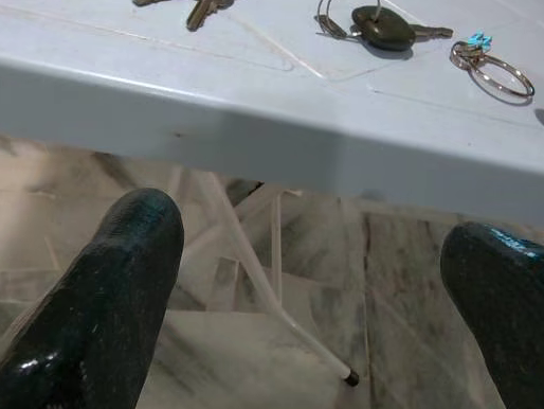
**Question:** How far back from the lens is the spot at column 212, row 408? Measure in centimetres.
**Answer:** approx. 80.3 centimetres

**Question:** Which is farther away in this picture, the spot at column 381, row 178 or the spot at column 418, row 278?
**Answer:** the spot at column 418, row 278

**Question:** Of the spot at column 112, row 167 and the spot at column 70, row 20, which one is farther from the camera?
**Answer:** the spot at column 112, row 167

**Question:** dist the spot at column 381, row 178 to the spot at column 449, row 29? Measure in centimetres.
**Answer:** approx. 13.9 centimetres

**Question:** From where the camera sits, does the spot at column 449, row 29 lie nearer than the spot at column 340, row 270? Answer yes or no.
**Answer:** yes

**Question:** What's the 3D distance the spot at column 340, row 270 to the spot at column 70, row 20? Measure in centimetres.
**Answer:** approx. 89.2 centimetres

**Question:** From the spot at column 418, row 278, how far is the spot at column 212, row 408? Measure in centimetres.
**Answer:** approx. 58.1 centimetres

